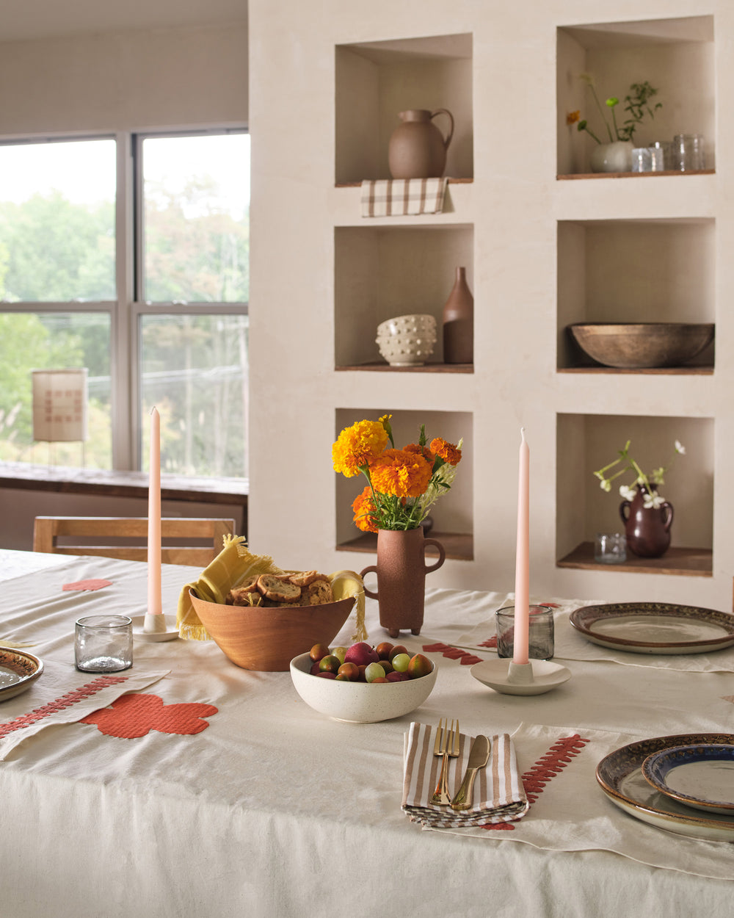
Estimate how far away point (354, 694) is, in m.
1.163
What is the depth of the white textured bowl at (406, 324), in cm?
293.4
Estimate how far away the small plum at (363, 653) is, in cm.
120.1
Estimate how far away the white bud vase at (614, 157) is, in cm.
280.5
